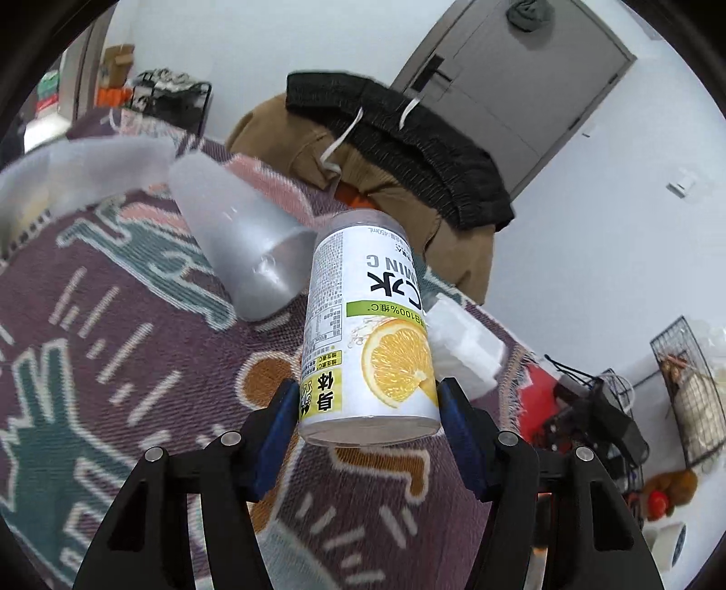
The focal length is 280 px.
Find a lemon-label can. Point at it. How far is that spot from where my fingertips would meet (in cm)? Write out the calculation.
Where the fingertips would meet: at (369, 388), depth ~ 12.9 cm
Lemon-label can: at (366, 384), depth ~ 9.5 cm
Ahead = object depth - fingertip depth = 9.5 - 12.9 = -3.4 cm
Right of the fingertips ~ -0.1 cm
Down from the fingertips ~ -1.1 cm
Straight-line distance = sqrt(ahead**2 + right**2 + down**2) = sqrt((-3.4)**2 + (-0.1)**2 + (-1.1)**2) = 3.6 cm
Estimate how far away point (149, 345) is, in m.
0.156
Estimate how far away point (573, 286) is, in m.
0.728
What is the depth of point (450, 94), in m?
1.011
